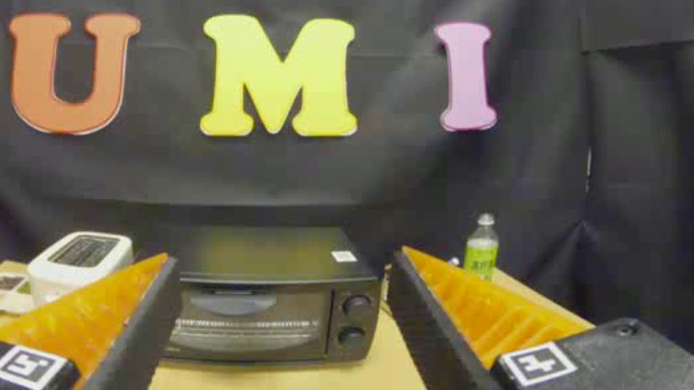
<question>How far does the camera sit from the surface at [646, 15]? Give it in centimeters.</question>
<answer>Roughly 91.2 cm</answer>
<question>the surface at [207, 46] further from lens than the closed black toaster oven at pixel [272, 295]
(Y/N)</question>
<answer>Y</answer>
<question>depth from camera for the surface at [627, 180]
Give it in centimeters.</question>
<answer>Roughly 105.5 cm</answer>
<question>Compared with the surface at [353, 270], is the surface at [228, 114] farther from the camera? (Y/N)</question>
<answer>Y</answer>
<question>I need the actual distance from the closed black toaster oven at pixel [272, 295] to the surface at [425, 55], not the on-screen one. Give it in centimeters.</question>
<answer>Roughly 77.6 cm</answer>
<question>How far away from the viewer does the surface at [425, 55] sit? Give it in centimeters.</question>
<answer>Roughly 102.3 cm</answer>
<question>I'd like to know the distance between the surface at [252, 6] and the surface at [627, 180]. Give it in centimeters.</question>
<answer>Roughly 114.0 cm</answer>
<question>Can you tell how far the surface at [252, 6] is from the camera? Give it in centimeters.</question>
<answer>Roughly 91.7 cm</answer>
